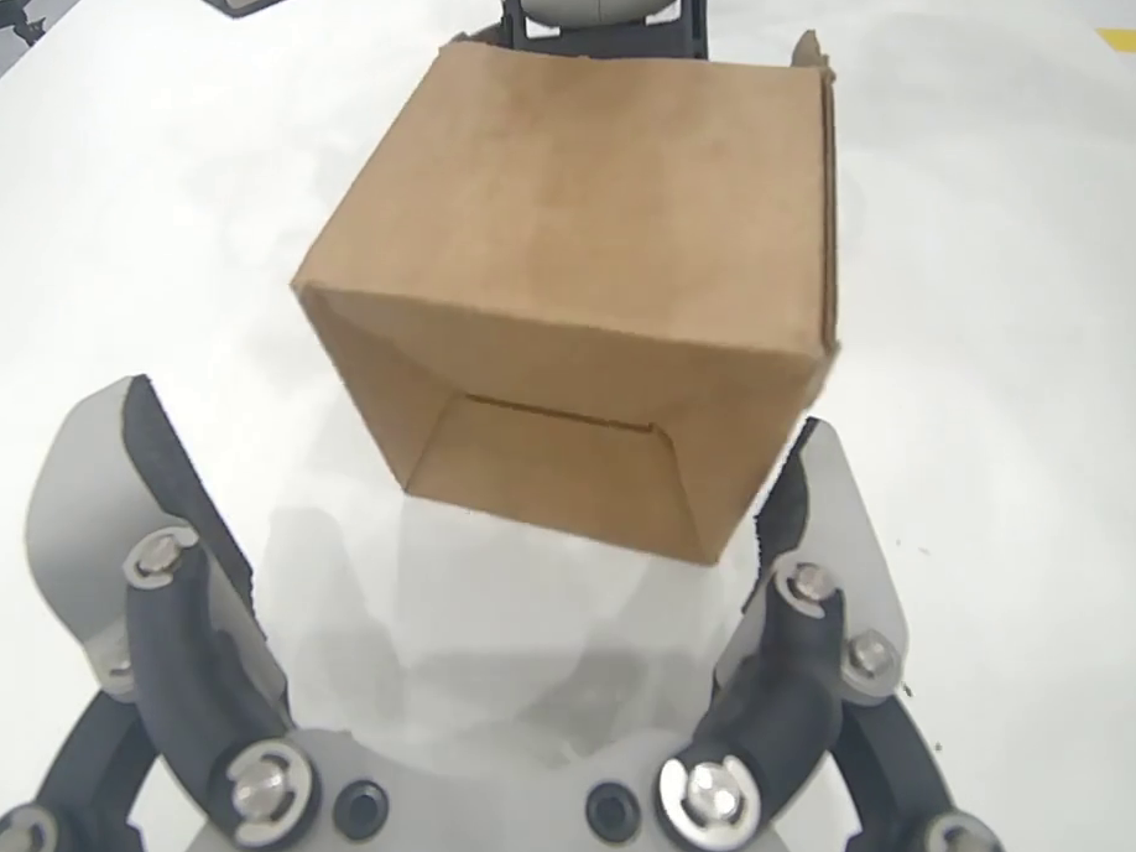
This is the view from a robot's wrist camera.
### What's the actual width across the brown carton (cm)?
8.6

### What's the z-distance of the brown carton from the camera (cm)?
9.8

